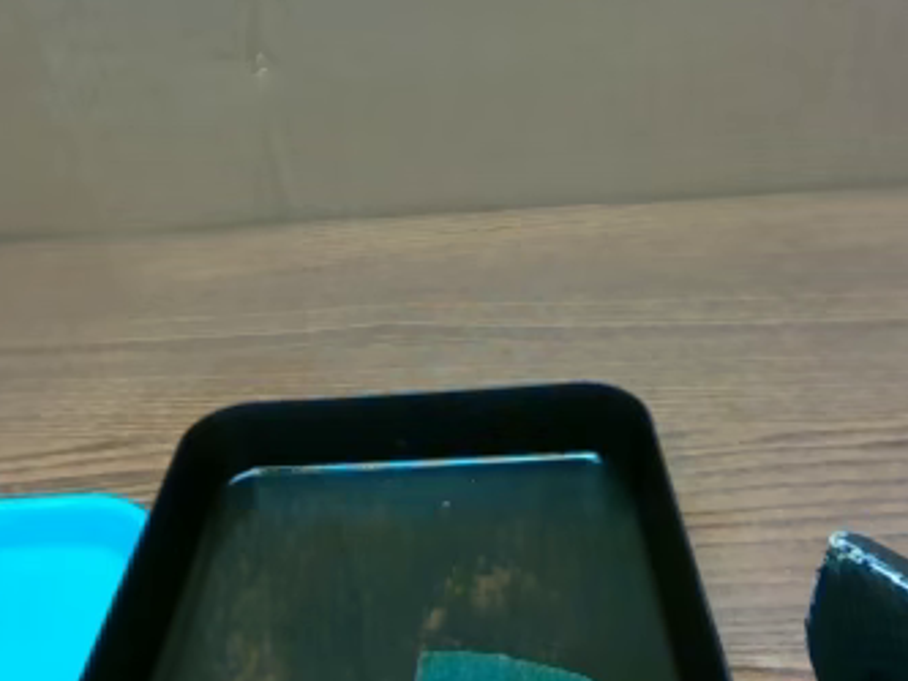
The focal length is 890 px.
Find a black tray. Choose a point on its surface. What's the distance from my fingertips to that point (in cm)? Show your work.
Where the fingertips would meet: at (380, 580), depth ≈ 9.5 cm
Black tray: at (380, 529), depth ≈ 35.3 cm
Forward = object depth - fingertip depth = 35.3 - 9.5 = 25.8 cm
Right of the fingertips ≈ -0.1 cm
Down from the fingertips ≈ 7.5 cm
Total distance = √(forward² + right² + down²) = √(25.8² + (-0.1)² + 7.5²) = 26.9 cm
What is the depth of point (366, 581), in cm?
32.9
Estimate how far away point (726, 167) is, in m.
0.598
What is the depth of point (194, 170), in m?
0.647
